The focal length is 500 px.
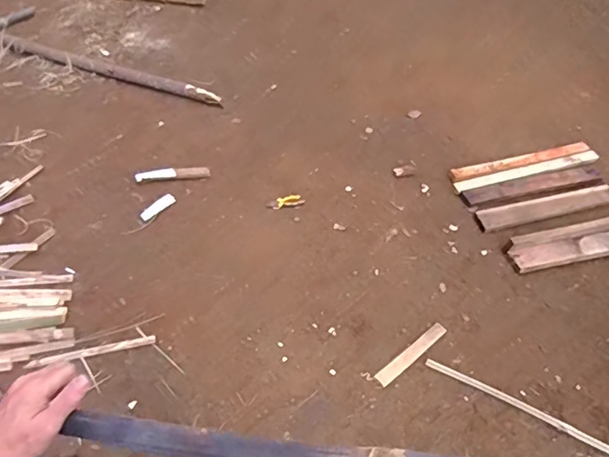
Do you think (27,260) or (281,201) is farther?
(281,201)

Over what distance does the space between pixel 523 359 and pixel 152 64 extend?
2115mm

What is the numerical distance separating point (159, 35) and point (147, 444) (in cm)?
252.9

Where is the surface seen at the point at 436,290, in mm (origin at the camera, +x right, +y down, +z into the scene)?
(490, 230, 1859)

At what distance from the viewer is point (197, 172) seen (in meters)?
2.070

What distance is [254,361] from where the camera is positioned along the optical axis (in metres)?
1.588

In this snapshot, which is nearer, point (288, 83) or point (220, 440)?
point (220, 440)

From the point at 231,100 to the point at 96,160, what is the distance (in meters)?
0.702

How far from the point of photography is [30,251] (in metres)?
1.758

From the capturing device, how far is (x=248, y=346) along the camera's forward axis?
1620mm

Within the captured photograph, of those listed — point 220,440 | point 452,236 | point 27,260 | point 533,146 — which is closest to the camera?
point 220,440

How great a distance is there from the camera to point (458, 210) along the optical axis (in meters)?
2.107

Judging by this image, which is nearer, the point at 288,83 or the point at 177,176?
the point at 177,176

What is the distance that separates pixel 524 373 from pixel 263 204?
1.133 meters

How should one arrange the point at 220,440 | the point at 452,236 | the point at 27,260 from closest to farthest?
the point at 220,440 < the point at 27,260 < the point at 452,236

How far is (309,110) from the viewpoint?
2427mm

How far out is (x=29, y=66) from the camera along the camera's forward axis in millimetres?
2387

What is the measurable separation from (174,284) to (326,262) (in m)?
0.559

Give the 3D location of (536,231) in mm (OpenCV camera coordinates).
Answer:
(945, 11, 2042)

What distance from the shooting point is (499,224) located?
2.058 meters

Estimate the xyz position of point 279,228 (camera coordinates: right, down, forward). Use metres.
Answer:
(-0.098, 0.002, 1.973)

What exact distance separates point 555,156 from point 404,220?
0.842 m

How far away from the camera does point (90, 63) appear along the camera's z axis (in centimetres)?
244.6
